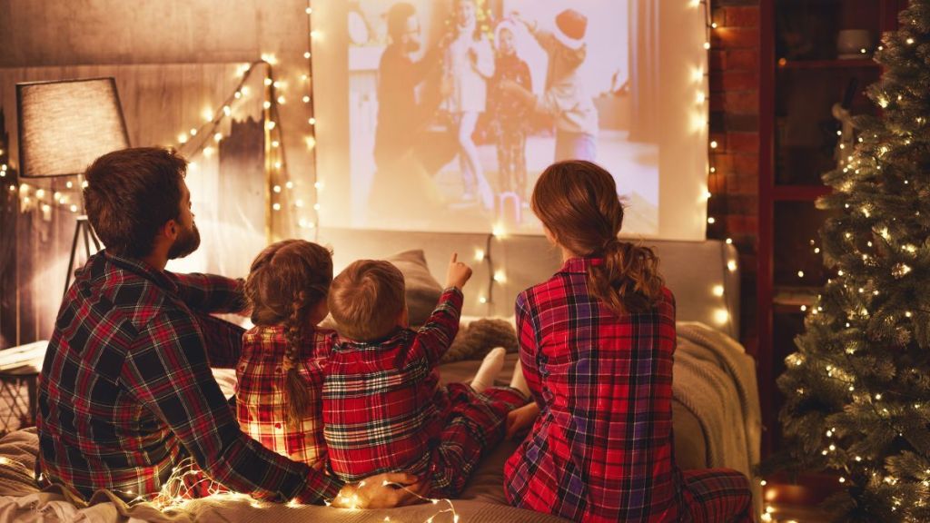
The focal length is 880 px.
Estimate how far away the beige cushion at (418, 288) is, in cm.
343.4
